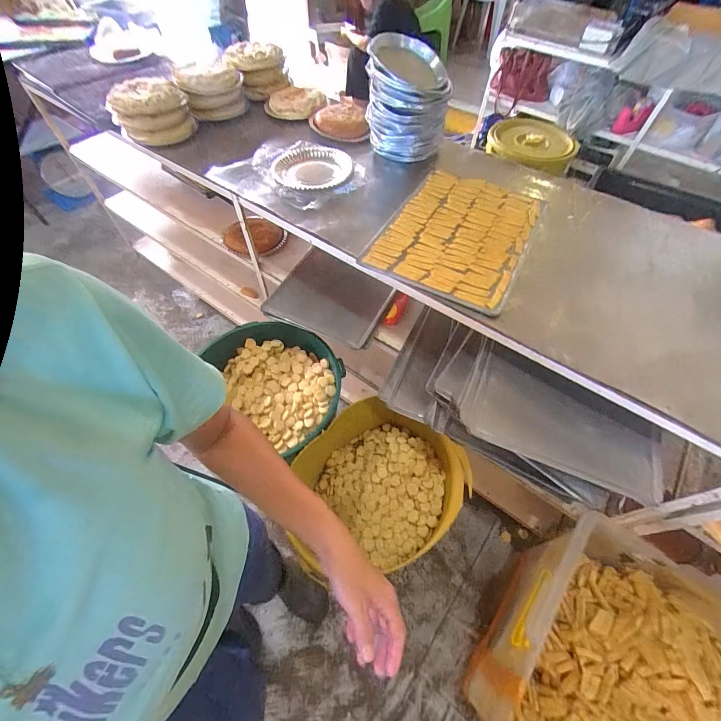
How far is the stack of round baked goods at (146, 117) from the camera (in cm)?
106.9
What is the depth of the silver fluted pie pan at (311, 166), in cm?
96.1
